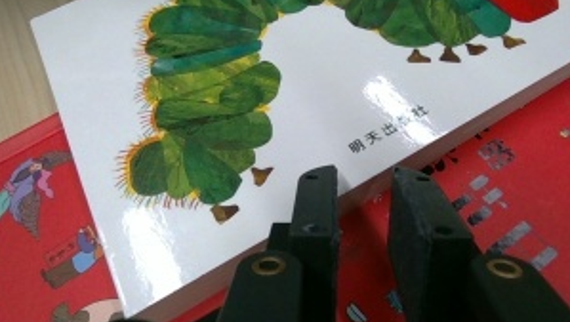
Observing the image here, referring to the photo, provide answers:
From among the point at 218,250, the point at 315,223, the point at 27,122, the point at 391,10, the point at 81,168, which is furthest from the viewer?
the point at 27,122

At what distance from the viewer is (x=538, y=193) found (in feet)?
0.363

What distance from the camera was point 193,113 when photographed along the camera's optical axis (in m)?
0.121

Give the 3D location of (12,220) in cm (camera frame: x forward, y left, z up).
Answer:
(13.9, 8.6, -1.9)

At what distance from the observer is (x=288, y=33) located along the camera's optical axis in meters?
0.138

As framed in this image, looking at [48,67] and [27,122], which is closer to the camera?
[48,67]

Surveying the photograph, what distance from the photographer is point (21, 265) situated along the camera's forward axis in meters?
0.130

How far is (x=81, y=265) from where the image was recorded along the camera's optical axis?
0.413 feet

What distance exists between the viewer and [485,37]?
0.119 m

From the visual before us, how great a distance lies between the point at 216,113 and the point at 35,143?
3.05 inches

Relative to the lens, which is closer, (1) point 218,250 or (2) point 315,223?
(2) point 315,223

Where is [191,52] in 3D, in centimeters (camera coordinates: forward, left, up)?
(14.1, 3.0, 3.6)

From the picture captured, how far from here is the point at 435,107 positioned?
0.104m

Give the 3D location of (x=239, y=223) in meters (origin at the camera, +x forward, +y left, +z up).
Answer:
(0.098, 0.010, -0.015)

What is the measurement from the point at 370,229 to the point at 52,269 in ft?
0.309

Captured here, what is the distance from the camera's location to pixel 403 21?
0.131 m

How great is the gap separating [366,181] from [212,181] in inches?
1.49

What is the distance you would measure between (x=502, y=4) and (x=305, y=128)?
0.259ft

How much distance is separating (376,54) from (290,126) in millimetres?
37

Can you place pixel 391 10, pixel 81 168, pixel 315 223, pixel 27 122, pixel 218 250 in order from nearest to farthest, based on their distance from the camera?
1. pixel 315 223
2. pixel 218 250
3. pixel 81 168
4. pixel 391 10
5. pixel 27 122

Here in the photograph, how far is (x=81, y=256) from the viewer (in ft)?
0.419

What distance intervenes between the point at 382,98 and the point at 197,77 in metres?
0.058

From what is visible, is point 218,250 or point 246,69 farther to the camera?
point 246,69
